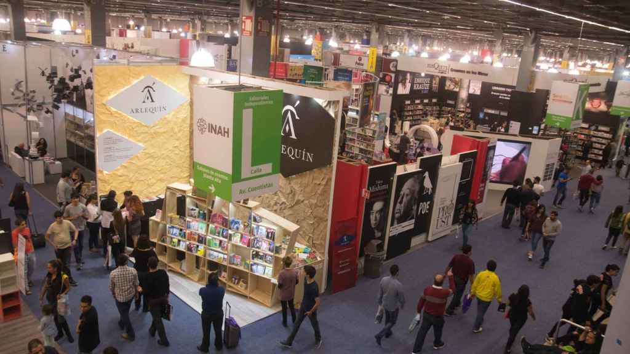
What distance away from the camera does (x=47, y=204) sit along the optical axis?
10406 mm

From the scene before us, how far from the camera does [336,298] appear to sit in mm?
7617

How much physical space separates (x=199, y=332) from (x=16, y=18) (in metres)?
12.9

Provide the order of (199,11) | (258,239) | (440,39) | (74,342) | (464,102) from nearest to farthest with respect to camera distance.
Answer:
1. (74,342)
2. (258,239)
3. (464,102)
4. (199,11)
5. (440,39)

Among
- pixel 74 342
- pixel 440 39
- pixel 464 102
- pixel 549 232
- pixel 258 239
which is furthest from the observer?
pixel 440 39

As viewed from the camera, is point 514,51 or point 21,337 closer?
point 21,337

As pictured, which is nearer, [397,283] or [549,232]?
[397,283]

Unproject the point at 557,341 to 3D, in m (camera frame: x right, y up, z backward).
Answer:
(2.96, -2.01, -5.99)

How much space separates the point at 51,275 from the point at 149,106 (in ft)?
13.8

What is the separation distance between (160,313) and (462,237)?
6497 millimetres

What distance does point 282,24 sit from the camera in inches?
1394

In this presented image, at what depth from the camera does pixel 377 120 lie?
1492 centimetres

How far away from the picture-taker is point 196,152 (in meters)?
6.16

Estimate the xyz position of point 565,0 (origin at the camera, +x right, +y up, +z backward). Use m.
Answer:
(4.74, 3.34, -9.27)

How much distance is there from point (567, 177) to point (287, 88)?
26.7 feet

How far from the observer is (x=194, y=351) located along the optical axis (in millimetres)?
6016

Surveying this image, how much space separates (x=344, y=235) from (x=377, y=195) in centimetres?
108

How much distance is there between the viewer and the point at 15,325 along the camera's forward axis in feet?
20.5

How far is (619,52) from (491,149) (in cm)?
1838

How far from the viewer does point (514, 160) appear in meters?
13.7

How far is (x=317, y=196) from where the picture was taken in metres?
7.76

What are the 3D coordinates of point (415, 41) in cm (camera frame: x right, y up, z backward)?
(962, 1297, -4691)

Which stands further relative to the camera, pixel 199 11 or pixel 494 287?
pixel 199 11
